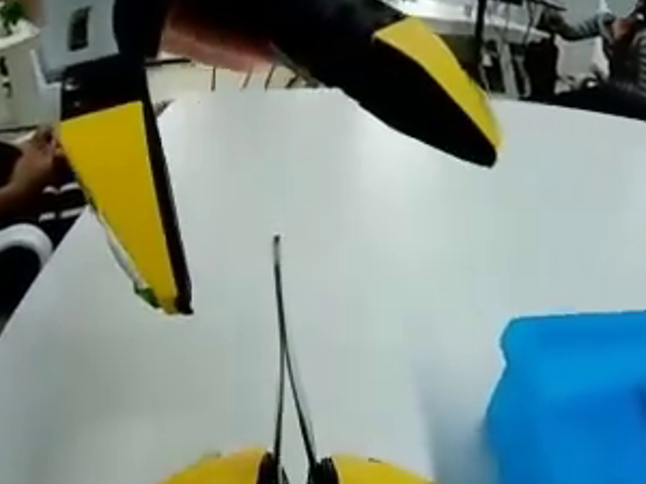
Along the camera's viewing axis, pixel 457,254 is 29 cm out.
Seen from the camera, pixel 496,82 lies at a depth of 212 cm.
The picture puts pixel 619,115 at a depth of 164 cm.
From the lens, pixel 281,379 is about 20 cm away.
